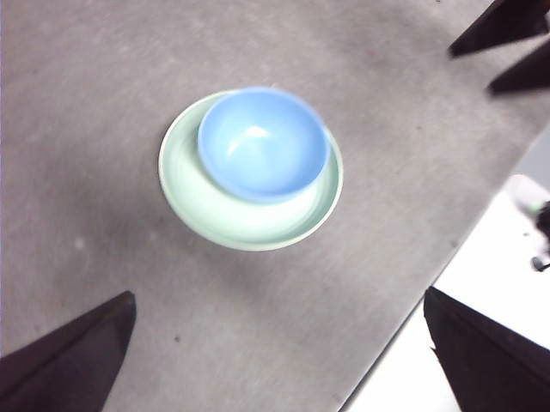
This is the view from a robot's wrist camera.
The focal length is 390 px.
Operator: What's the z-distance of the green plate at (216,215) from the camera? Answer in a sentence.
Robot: The green plate at (216,215) lies at roughly 0.413 m from the camera.
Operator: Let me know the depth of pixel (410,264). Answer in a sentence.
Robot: Pixel (410,264) sits 0.434 m from the camera.
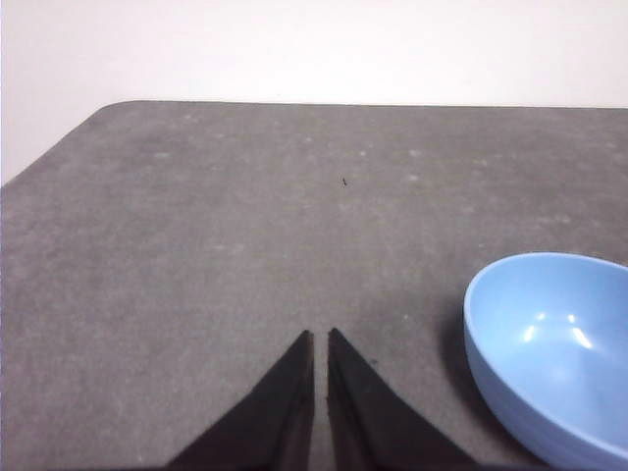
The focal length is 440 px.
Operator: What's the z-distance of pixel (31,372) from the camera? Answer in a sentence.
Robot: Pixel (31,372) lies at roughly 0.257 m from the camera.
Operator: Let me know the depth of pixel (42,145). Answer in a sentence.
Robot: Pixel (42,145) sits 0.718 m from the camera.
